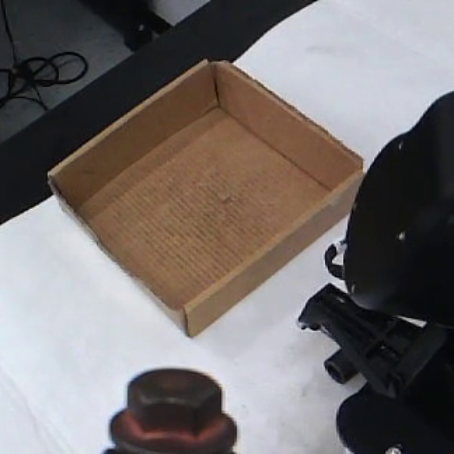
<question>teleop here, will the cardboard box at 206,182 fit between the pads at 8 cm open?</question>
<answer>No</answer>
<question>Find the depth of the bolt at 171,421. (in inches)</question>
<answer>~4.1 in</answer>
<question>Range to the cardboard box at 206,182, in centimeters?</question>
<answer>~50.7 cm</answer>
